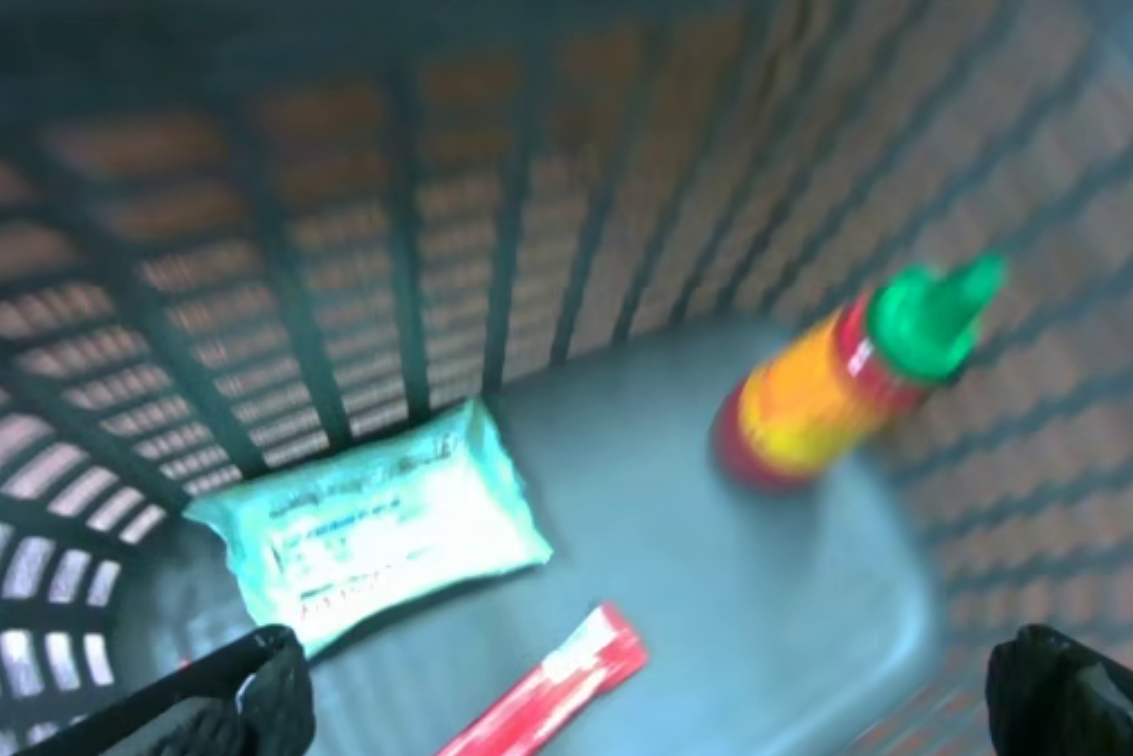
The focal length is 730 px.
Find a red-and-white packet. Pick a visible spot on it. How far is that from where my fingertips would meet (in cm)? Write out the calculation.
Where the fingertips would meet: at (653, 663), depth: about 9.5 cm
Red-and-white packet: at (597, 660), depth: about 32.5 cm
Forward = object depth - fingertip depth = 32.5 - 9.5 = 23.0 cm
Right of the fingertips: about -2.7 cm
Down from the fingertips: about 8.0 cm
Total distance = sqrt(forward^2 + right^2 + down^2) = sqrt(23.0^2 + (-2.7)^2 + 8.0^2) = 24.5 cm
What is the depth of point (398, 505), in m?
0.307
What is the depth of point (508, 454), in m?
0.357
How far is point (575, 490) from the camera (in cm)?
36.3
